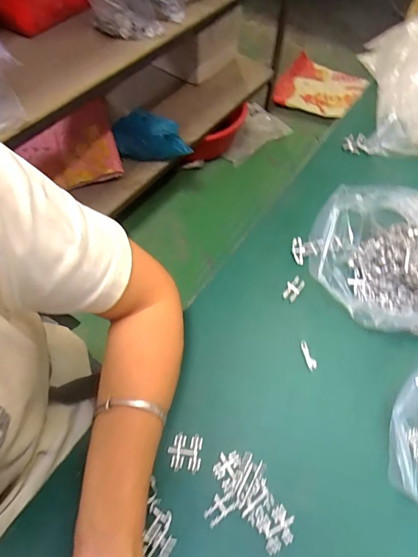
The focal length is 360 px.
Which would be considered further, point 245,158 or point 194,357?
point 245,158

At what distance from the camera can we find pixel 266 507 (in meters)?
0.310

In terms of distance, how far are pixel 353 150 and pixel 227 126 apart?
86.8cm

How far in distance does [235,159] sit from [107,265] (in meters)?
1.346

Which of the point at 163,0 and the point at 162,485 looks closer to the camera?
the point at 162,485

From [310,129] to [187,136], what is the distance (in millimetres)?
661

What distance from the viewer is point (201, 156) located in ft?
4.732

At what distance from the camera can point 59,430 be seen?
0.404m

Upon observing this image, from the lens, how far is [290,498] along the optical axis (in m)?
0.316

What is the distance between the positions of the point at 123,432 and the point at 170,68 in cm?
148.6

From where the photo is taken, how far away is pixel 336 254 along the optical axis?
0.442 m

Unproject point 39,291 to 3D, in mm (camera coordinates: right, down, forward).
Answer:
(-115, 9, 244)

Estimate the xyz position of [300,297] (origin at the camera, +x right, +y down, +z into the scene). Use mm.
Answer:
(105, 22, 413)

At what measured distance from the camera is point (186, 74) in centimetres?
133.8

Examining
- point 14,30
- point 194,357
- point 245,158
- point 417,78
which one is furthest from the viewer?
point 245,158

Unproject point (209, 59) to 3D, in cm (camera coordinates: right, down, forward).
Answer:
(0.1, -85.1, 139.9)

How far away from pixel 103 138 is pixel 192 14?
0.438 m

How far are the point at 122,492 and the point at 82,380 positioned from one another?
0.216 metres

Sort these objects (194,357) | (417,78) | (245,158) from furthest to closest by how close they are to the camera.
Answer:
(245,158), (417,78), (194,357)

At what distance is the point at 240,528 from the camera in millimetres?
301

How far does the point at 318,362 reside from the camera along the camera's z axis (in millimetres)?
377

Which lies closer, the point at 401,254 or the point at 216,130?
the point at 401,254

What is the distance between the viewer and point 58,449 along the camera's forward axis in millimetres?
400
